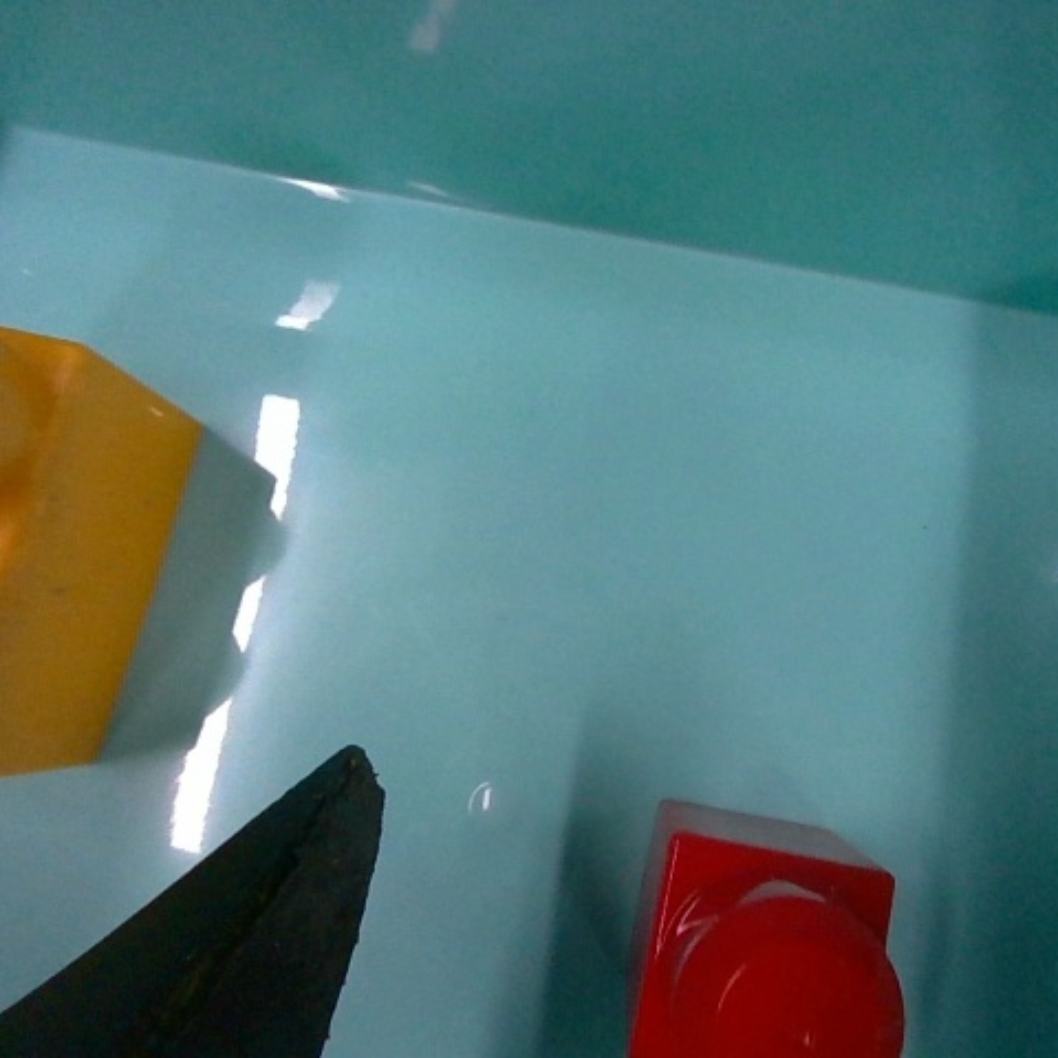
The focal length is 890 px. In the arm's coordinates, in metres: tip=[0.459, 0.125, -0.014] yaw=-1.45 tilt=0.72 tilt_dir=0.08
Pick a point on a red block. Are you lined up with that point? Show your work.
Red block: pixel (770, 948)
Going straight down, the gripper lands at: (700, 741)
Offset right in the image ≈ 0.003 m
Offset up in the image ≈ -0.022 m
Image right, in the arm's axes = (cos(yaw), sin(yaw)) = (cos(-1.45), sin(-1.45)) = (0.121, -0.993)
Image up, in the arm's axes = (-sin(yaw), cos(yaw)) = (0.993, 0.121)
Move = offset right × image right + offset up × image up = 0.003 × (0.121, -0.993) + (-0.022) × (0.993, 0.121) = (-0.021, -0.006) m
Target = tip + move = (0.459, 0.125) + (-0.021, -0.006) = (0.438, 0.119) m
Distance to move = √((-0.021)² + (-0.006)²) = 0.022 m
Lined up (within 0.02 m)? 0.022 ≥ 0.02, so no
